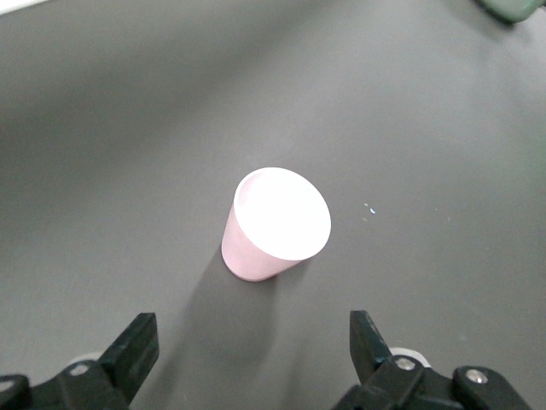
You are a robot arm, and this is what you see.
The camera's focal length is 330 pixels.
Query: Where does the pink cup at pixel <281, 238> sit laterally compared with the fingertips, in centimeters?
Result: 1.5 cm right
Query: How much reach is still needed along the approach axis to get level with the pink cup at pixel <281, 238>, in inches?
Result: 3.4 in
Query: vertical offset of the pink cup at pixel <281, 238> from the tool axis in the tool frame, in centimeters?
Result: 3.2 cm up
